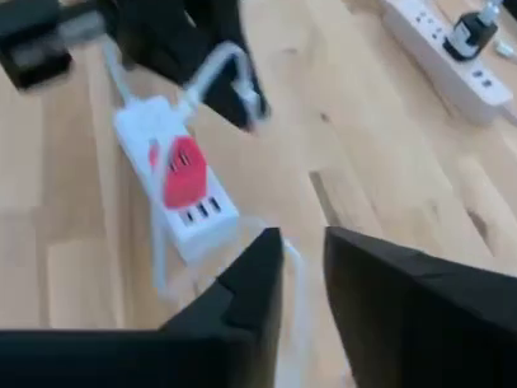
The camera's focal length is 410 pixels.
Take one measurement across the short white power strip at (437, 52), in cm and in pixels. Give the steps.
True size ≈ 17.5 cm
Opposite edges: (391, 4), (498, 115)
Size in pixels = √((498 - 391)² + (115 - 4)²) = 154 px
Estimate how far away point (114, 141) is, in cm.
36.8
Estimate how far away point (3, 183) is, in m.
0.334
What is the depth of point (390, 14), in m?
0.487
